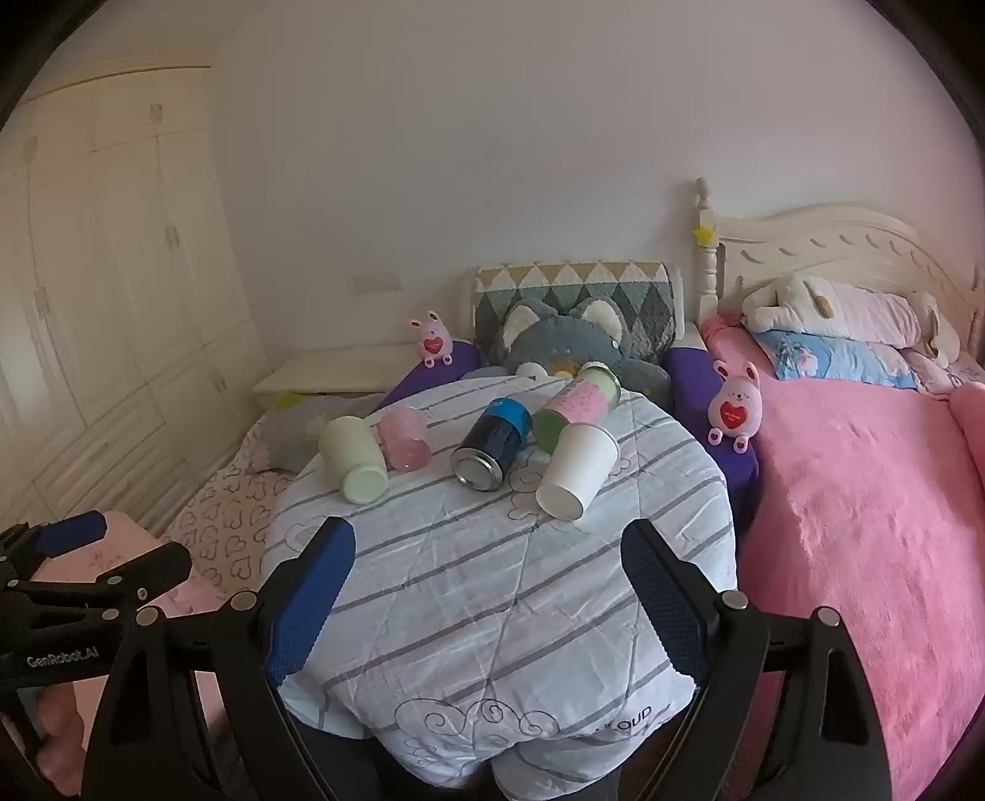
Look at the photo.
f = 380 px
(1) Is the pink cup @ (404, 441) too wide to fit between gripper fingers that open to 100 mm?
Solution: No
(2) Toward the pale green cup @ (354, 463): must the white paper cup @ (579, 472) shift left or right in the frame?
Solution: Left
(3) The pink-and-green cup @ (576, 407) doesn't move. Which way, right or left, does the pale green cup @ (354, 463) need to travel in the image to reach it?
Solution: Right
